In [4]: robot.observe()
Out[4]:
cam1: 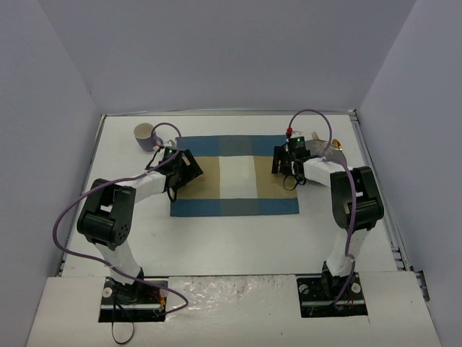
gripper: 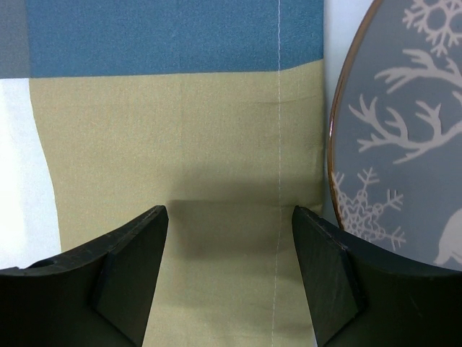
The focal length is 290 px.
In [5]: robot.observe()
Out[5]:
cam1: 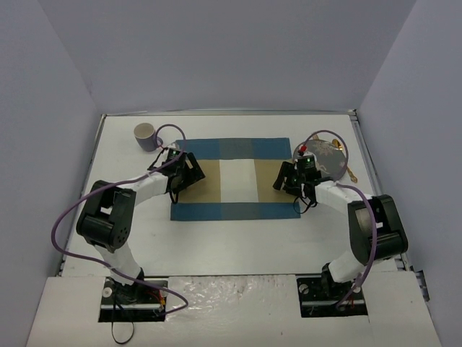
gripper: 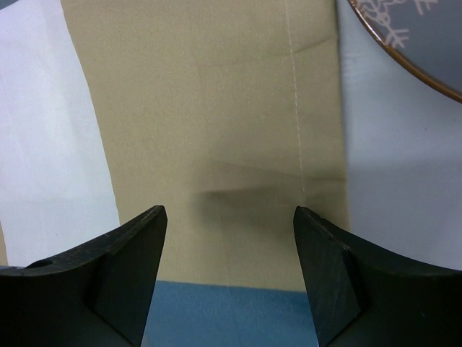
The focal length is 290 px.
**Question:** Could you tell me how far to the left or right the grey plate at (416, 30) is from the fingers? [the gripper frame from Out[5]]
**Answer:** Estimate: 7.1 centimeters right.

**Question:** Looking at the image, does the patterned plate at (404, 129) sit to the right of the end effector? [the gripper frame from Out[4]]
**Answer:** yes

